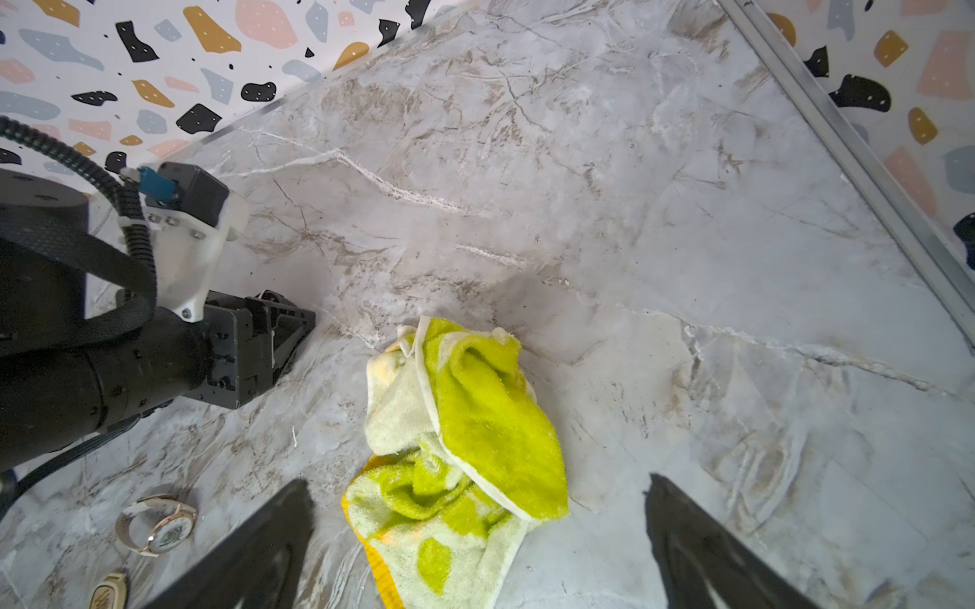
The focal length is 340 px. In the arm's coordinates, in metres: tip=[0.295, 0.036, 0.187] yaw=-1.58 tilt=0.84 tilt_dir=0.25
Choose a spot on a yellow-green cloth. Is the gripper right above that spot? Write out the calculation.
Yellow-green cloth: pixel (474, 400)
Spot straight below the gripper: (541, 460)
Error right in the picture ≈ -0.038 m
Error up in the picture ≈ 0.034 m
Picture right, in the arm's axes = (cos(yaw), sin(yaw)) = (cos(-1.58), sin(-1.58)) = (-0.009, -1.000)
Picture up, in the arm's axes = (-sin(yaw), cos(yaw)) = (1.000, -0.009)
Move = error right × picture right + error up × picture up = -0.038 × (-0.009, -1.000) + 0.034 × (1.000, -0.009) = (0.034, 0.038) m
Target = tip + move = (0.295, 0.036) + (0.034, 0.038) = (0.329, 0.074) m
Length of the move = √(0.034² + 0.038²) = 0.051 m
Lined up (within 0.02 m)? 0.051 ≥ 0.02, so no
